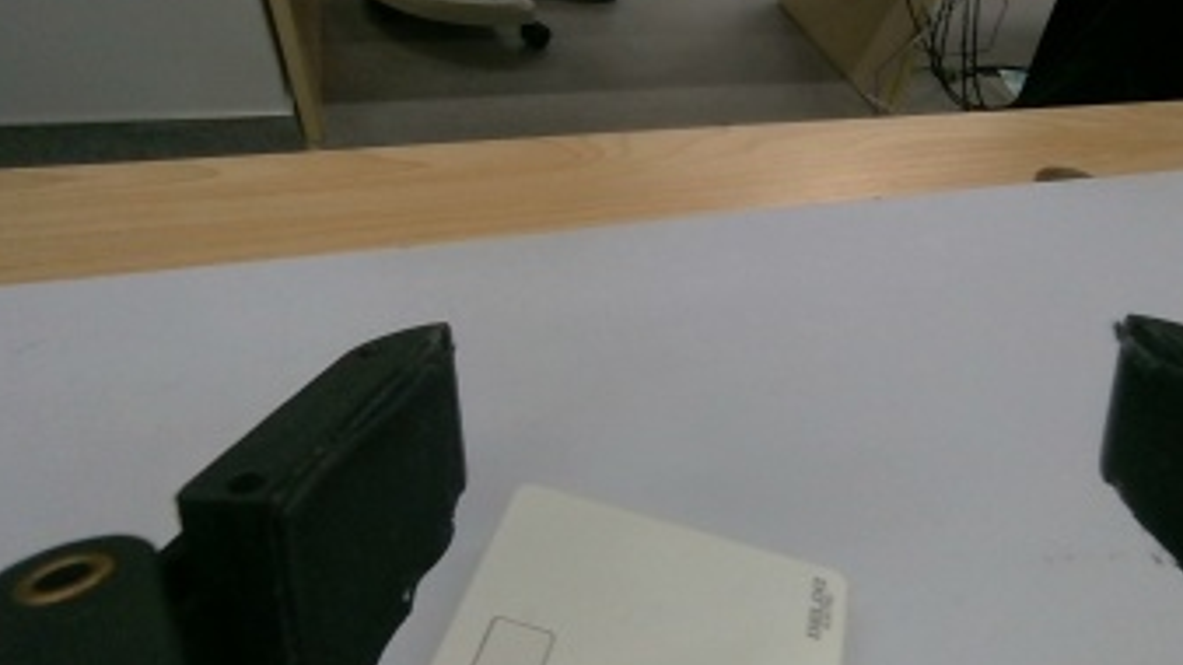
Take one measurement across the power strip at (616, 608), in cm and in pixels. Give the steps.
True size ≈ 8.7 cm
Edges: (460, 608), (845, 608)
Size in pixels = 845 − 460 = 385 px
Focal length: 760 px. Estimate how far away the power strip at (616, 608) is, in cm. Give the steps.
Distance from the camera = focal length × true size / size in pixels = 760 × 8.7 / 385 = 17.2 cm
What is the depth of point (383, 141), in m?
1.360
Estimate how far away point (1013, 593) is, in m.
0.213
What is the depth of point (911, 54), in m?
1.631
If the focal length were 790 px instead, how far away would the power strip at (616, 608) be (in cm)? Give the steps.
Distance from the camera = focal length × true size / size in pixels = 790 × 8.7 / 385 = 17.9 cm
